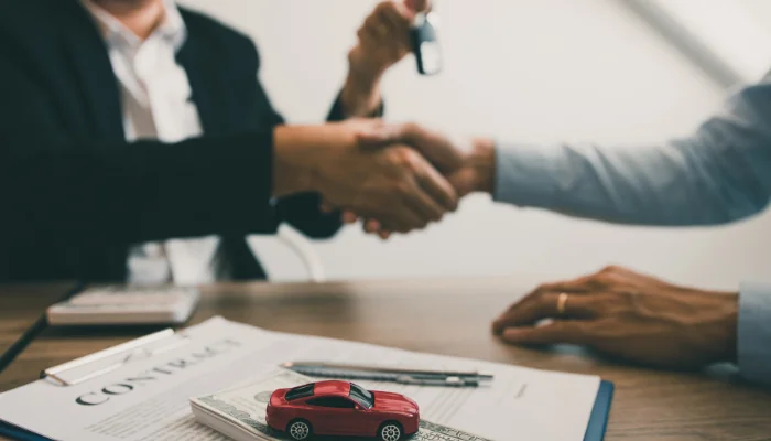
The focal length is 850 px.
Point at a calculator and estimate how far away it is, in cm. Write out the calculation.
Location: (126, 307)
Opposite edges: (46, 311), (197, 301)
Size in pixels = √((197 − 46)² + (311 − 301)²) = 151 px
Actual size ≈ 12.7 cm
Distance from the camera = focal length × actual size / size in pixels = 850 × 12.7 / 151 = 71.5 cm
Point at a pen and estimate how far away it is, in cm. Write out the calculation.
Location: (389, 373)
Opposite edges: (281, 366), (490, 379)
Size in pixels = √((490 − 281)² + (379 − 366)²) = 209 px
Actual size ≈ 14.2 cm
Distance from the camera = focal length × actual size / size in pixels = 850 × 14.2 / 209 = 57.8 cm
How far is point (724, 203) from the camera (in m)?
0.85
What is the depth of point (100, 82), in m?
0.99
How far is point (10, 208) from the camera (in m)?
0.84
